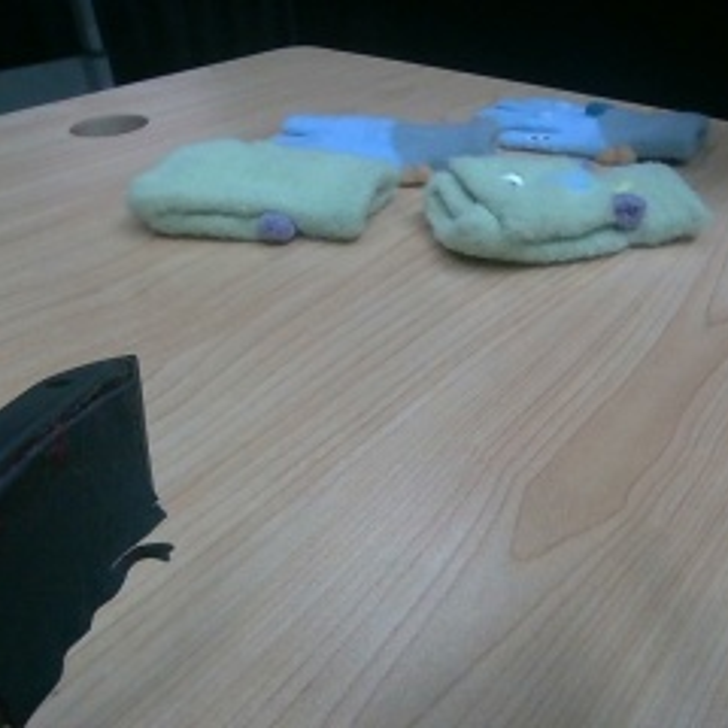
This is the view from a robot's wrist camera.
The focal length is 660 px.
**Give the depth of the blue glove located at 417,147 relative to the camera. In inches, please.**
It's about 13.7 in away.

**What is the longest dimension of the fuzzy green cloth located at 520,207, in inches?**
Probably 4.8 in.

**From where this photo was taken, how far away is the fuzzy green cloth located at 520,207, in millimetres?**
It's roughly 258 mm from the lens.

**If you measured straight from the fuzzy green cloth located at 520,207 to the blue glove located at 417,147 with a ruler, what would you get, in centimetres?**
Around 11.2 cm, point to point.

